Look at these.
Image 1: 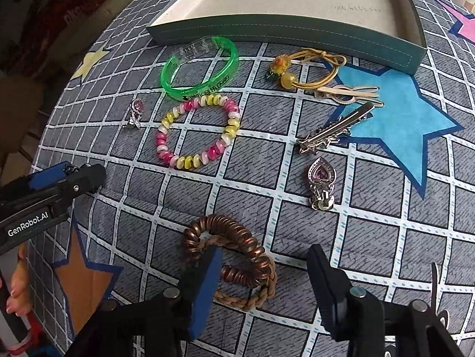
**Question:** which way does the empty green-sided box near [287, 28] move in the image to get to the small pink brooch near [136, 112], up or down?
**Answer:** down

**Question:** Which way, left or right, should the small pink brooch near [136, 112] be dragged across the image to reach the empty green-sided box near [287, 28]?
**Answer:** right

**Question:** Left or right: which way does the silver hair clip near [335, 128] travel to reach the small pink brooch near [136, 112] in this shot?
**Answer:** left

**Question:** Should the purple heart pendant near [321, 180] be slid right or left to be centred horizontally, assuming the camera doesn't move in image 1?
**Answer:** left

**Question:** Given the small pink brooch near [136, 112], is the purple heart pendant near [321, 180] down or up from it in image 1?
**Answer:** down

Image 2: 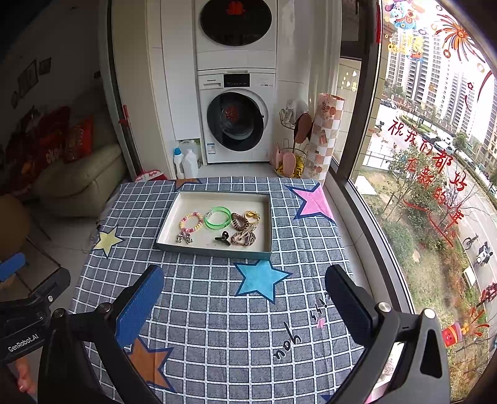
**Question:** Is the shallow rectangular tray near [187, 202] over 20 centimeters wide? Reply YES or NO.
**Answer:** YES

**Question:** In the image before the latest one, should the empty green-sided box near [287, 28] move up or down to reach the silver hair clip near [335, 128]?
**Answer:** down

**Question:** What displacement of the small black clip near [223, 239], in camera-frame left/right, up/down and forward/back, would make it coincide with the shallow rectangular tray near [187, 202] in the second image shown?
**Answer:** left 13.0 centimeters, up 9.9 centimeters, forward 11.5 centimeters

